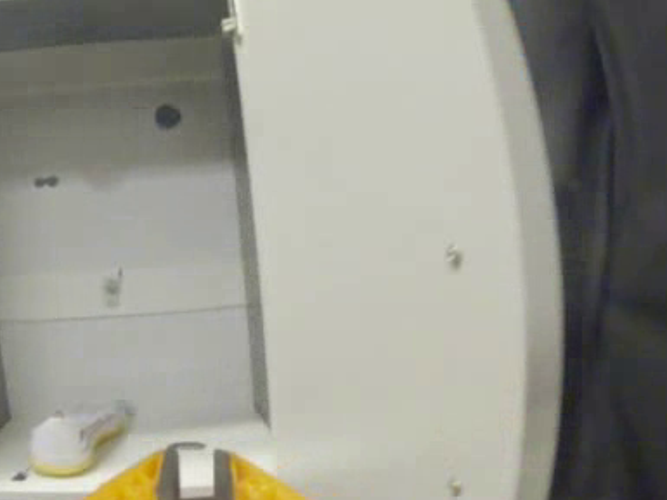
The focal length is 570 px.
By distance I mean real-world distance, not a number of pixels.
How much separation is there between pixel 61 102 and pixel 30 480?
1.850ft

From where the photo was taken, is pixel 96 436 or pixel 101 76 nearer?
pixel 96 436

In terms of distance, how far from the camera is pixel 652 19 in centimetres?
79.6

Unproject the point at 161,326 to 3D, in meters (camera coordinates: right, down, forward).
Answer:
(-0.228, 0.120, 0.735)

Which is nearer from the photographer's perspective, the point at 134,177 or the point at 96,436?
the point at 96,436

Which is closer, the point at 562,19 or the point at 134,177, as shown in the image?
the point at 134,177

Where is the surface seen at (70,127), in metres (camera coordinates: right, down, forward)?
(-0.355, -0.195, 0.699)

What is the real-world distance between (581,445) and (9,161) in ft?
3.595

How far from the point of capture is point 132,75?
728 millimetres

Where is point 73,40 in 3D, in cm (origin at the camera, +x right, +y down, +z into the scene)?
(-33.8, -32.7, 65.7)

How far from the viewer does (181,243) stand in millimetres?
745

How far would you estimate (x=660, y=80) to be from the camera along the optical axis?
0.809 meters

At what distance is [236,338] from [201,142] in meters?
0.316

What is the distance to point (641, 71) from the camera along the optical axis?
84.4cm

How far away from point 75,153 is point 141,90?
13.8cm

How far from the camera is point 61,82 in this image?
695 millimetres

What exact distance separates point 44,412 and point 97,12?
60.6 cm

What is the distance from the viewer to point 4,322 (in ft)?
2.182

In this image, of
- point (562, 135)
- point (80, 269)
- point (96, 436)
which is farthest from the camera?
point (562, 135)

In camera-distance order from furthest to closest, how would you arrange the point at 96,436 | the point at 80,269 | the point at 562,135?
the point at 562,135
the point at 80,269
the point at 96,436

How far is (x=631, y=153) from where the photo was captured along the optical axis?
2.914ft

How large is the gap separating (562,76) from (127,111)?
0.724 meters

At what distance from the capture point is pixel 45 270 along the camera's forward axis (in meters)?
0.686
